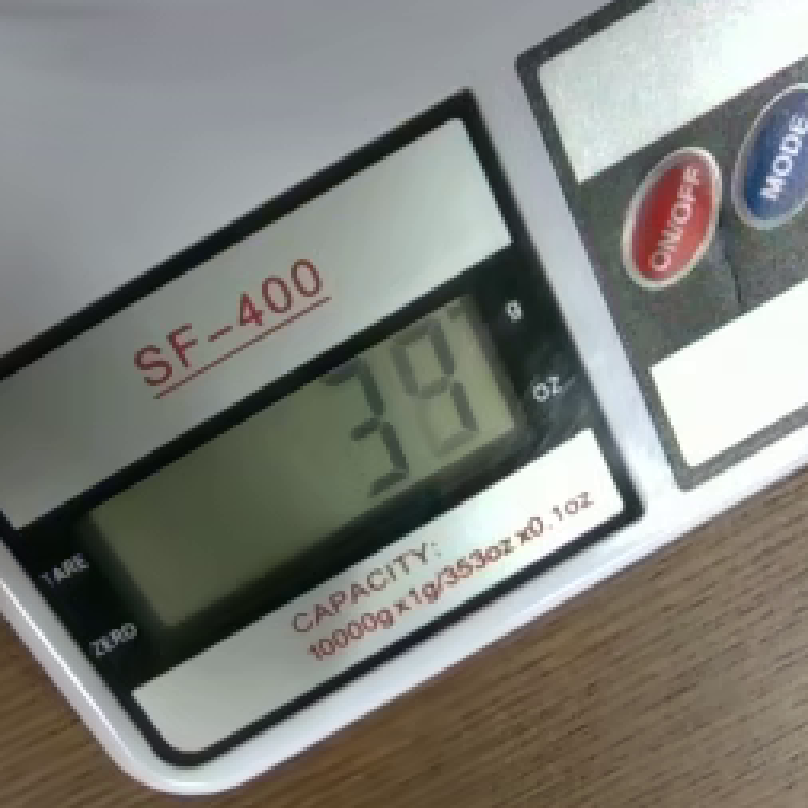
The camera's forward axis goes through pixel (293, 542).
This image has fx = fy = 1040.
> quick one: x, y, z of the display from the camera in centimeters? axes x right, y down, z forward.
(1.3, -1.5, 12.1)
